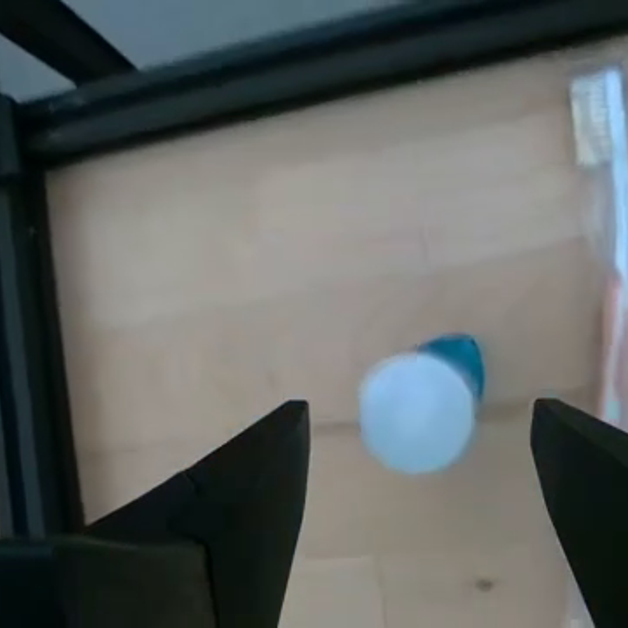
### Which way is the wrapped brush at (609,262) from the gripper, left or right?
right

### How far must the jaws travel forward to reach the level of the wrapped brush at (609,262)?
3.1 inches

